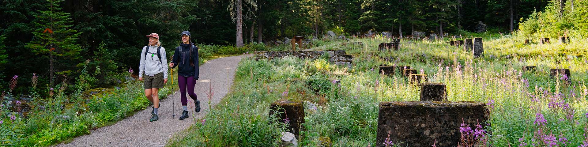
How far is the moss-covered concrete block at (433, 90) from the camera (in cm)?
421.1
